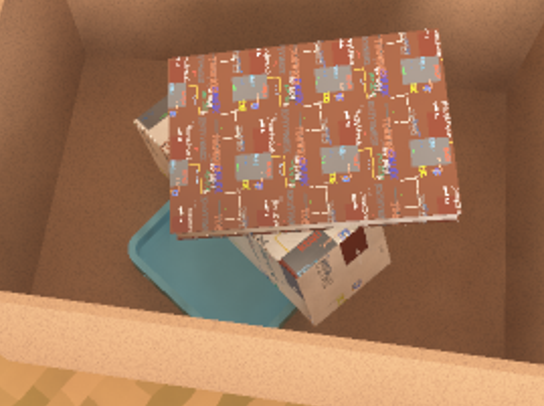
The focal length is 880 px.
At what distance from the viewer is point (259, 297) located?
2.404ft

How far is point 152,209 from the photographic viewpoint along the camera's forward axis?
0.763 meters

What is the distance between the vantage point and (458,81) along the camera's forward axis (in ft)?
2.608

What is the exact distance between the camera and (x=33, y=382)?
71.2 centimetres

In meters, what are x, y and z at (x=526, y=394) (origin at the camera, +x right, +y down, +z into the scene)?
(0.150, 0.113, 0.551)

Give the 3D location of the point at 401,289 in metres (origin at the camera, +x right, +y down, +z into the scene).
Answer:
(0.104, 0.070, 0.740)

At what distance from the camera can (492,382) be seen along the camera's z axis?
20.92 inches

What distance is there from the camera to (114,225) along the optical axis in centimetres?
75.7

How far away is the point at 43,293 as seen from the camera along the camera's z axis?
73.5 cm

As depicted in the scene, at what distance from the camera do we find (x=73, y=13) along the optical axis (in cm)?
75.2

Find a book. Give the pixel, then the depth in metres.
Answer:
(312, 138), 0.602 metres
